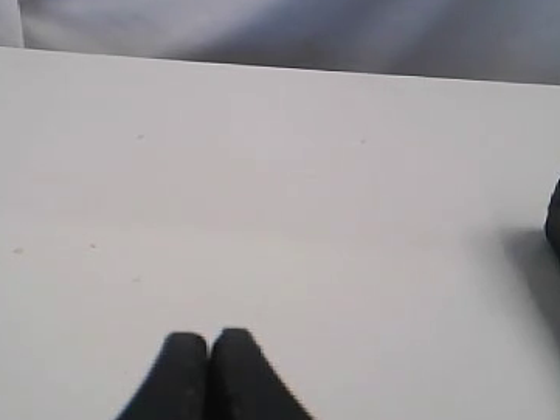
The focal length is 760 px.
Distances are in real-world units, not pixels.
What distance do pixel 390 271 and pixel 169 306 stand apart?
0.130 meters

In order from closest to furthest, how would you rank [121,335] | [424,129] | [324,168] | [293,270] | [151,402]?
[151,402]
[121,335]
[293,270]
[324,168]
[424,129]

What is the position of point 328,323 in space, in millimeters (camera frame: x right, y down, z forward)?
(25, 59, 402)

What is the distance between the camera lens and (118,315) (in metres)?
0.390

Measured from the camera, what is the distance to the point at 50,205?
468 mm

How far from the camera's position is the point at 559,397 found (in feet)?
1.235

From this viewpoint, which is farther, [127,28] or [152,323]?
[127,28]

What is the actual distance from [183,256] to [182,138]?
0.144m

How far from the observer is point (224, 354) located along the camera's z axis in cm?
10.7

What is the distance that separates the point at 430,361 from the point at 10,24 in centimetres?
64.7

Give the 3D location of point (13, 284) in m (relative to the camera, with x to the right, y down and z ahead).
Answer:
(-0.144, 0.040, 0.401)

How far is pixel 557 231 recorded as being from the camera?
0.462 meters

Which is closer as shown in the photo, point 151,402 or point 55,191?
point 151,402

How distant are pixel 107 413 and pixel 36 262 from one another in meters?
0.120

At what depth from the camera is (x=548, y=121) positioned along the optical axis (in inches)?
24.97

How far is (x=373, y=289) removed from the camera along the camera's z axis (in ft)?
1.413

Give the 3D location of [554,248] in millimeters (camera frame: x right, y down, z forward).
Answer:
(159, 23, 468)

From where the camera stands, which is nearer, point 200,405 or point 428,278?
point 200,405

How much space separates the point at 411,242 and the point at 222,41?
0.482 meters

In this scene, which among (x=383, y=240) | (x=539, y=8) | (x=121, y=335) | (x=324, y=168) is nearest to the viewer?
(x=121, y=335)

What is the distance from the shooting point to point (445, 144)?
1.921 ft

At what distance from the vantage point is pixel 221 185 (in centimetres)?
50.8

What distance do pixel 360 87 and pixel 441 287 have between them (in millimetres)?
267
